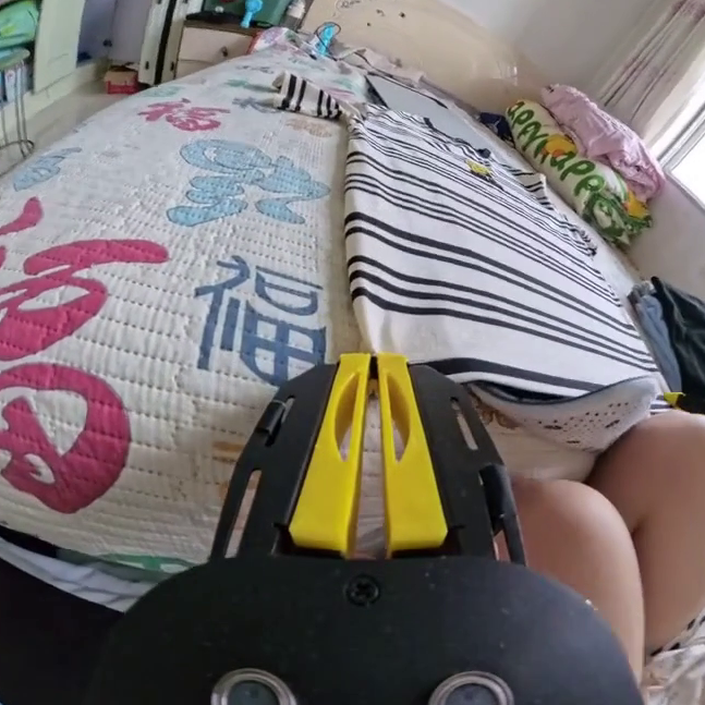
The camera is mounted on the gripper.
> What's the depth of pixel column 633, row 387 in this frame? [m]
0.15
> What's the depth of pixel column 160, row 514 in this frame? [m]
0.17
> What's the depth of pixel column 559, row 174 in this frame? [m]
1.44
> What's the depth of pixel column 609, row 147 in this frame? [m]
1.17
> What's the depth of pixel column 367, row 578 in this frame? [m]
0.05
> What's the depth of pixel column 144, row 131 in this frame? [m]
0.31
